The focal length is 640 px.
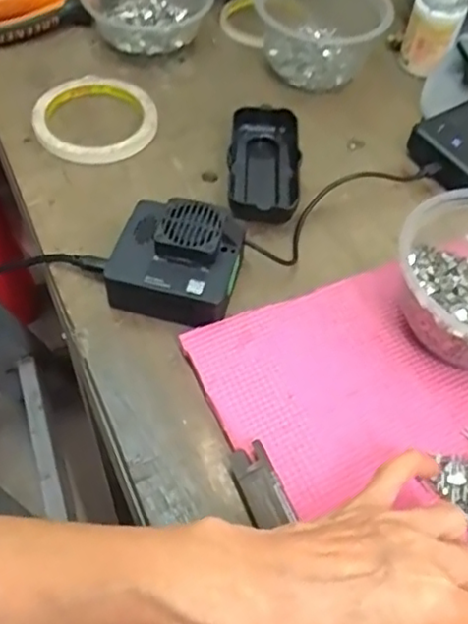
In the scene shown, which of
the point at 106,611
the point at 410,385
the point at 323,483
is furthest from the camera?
the point at 410,385

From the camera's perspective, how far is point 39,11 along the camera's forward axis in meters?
0.567

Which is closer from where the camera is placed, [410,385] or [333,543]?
[333,543]

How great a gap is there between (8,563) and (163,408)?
133 millimetres

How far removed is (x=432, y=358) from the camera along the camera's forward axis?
40.3 cm

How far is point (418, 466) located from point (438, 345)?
0.276 feet

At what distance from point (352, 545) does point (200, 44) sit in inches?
18.71

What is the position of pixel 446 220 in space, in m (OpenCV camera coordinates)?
(0.154, -0.066, 0.465)

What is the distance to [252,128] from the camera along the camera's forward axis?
1.688 feet

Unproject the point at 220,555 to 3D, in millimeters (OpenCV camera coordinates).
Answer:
(-6, 101, 266)

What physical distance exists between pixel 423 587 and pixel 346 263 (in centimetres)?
25.0

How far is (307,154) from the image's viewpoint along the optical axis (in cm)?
47.9

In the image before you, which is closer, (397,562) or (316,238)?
(397,562)

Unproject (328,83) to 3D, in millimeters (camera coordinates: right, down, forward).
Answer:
(82, -198, 557)

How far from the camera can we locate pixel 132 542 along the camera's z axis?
276 millimetres

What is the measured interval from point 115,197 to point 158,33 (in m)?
0.181

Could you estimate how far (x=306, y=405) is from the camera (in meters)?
0.379

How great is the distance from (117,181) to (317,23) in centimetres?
27.0

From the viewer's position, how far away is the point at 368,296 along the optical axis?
1.397 feet

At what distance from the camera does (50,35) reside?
578mm

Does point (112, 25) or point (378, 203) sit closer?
point (378, 203)

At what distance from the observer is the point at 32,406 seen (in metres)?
0.961

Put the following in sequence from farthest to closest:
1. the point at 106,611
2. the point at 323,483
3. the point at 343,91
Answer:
the point at 343,91 → the point at 323,483 → the point at 106,611
